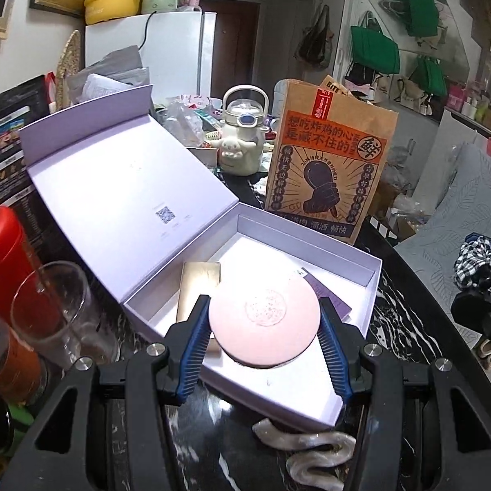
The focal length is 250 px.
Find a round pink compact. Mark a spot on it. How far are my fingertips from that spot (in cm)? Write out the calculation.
Where the fingertips would meet: pixel (261, 301), depth ≈ 13.1 cm
Round pink compact: pixel (263, 324), depth ≈ 10.0 cm
Ahead = object depth - fingertip depth = 10.0 - 13.1 = -3.1 cm
Right of the fingertips ≈ 0.1 cm
Down from the fingertips ≈ 0.2 cm
Distance = sqrt(ahead^2 + right^2 + down^2) = sqrt((-3.1)^2 + 0.1^2 + 0.2^2) = 3.1 cm
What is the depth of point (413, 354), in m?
0.26
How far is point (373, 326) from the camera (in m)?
0.29
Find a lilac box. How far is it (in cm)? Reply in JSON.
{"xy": [139, 208], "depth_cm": 27.0}
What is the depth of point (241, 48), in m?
2.96
